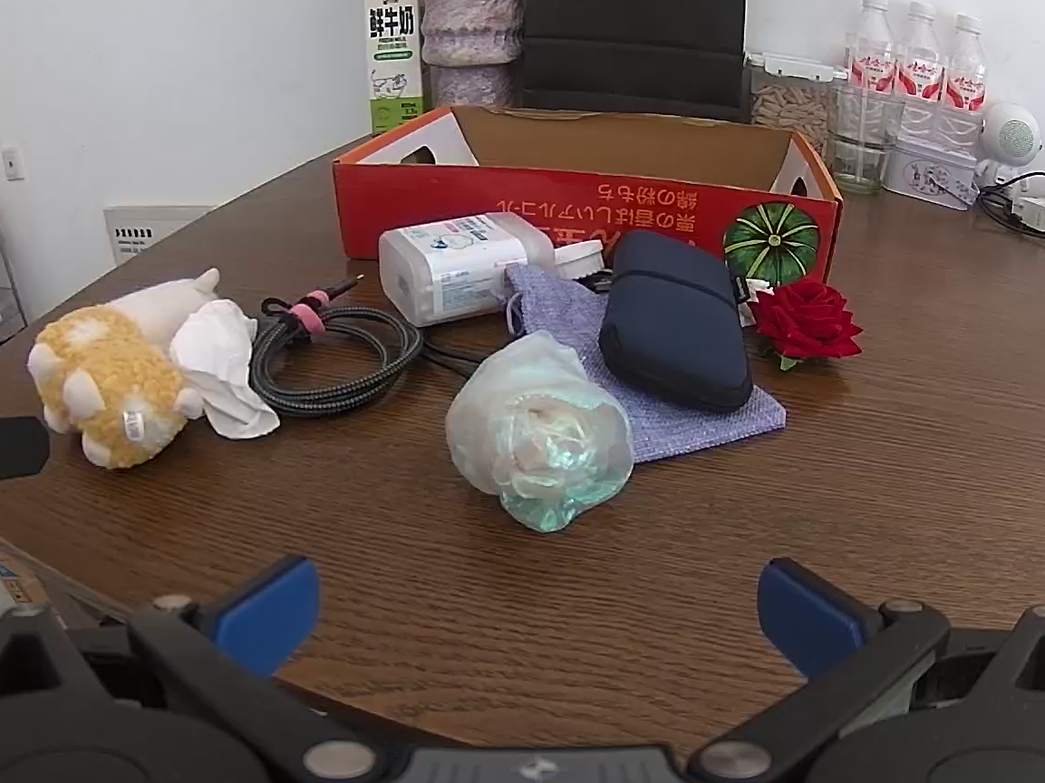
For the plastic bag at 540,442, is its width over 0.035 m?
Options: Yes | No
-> Yes
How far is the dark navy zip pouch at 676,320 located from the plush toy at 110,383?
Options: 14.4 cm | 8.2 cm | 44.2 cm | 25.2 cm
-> 25.2 cm
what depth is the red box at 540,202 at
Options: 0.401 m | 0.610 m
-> 0.401 m
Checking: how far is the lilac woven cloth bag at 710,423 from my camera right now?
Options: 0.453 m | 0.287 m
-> 0.287 m
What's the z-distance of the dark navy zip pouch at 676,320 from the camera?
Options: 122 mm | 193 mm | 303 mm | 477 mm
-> 303 mm
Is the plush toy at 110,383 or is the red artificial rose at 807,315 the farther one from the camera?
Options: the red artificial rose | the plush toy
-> the red artificial rose
